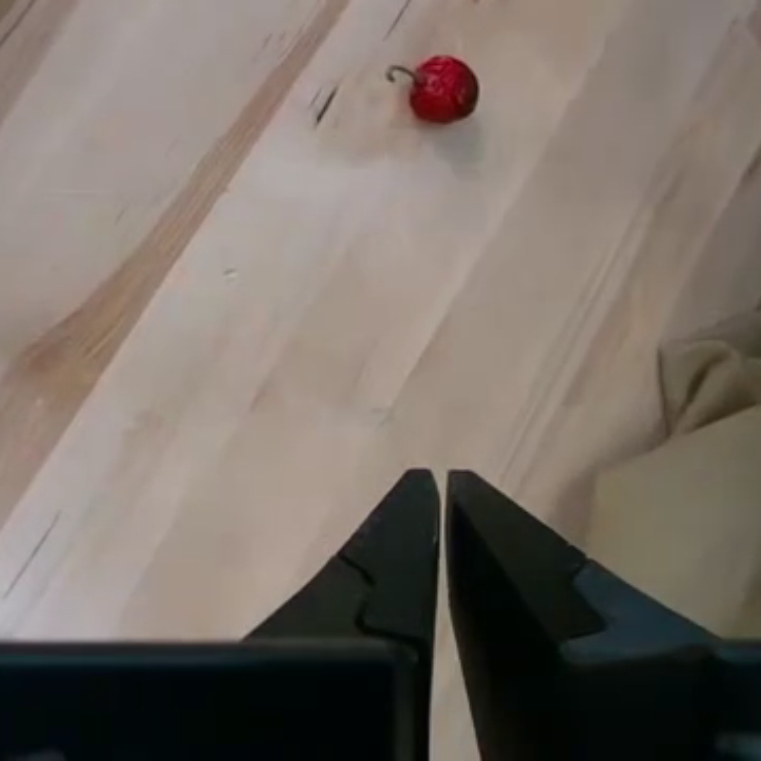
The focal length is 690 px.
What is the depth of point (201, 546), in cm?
22.2
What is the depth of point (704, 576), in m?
0.261
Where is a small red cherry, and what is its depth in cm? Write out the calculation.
Position in the image: (442, 96)
Endpoints: (428, 60), (443, 124)
Size in the image = √((443 - 428)² + (124 - 60)²) = 66 px
Real size ≈ 2.1 cm
Distance from the camera = focal length · real size / size in the image = 690 · 2.1 / 66 = 22.0 cm
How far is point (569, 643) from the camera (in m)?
0.058
